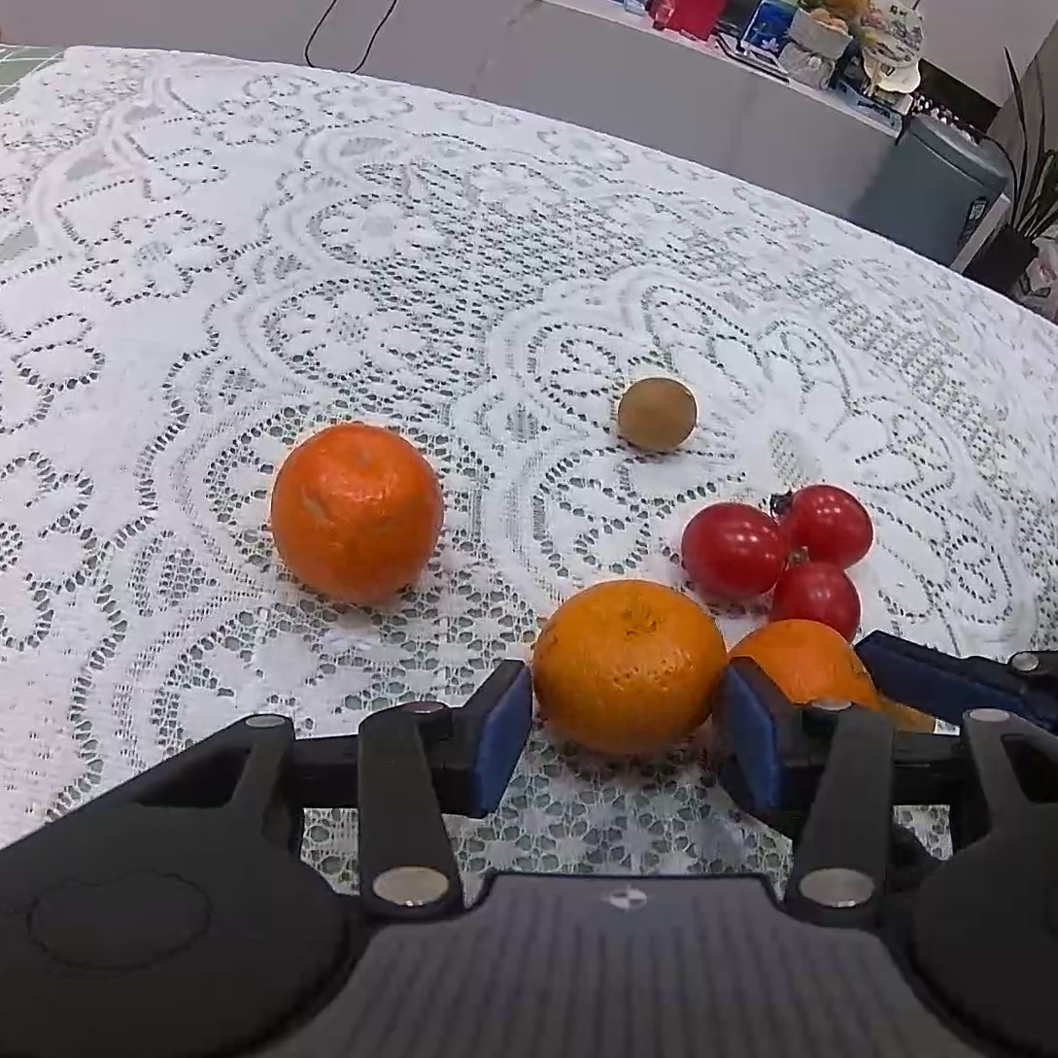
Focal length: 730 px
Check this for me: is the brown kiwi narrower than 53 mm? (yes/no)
Yes
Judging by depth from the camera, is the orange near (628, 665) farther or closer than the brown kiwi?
closer
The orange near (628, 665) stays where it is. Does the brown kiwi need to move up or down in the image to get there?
down
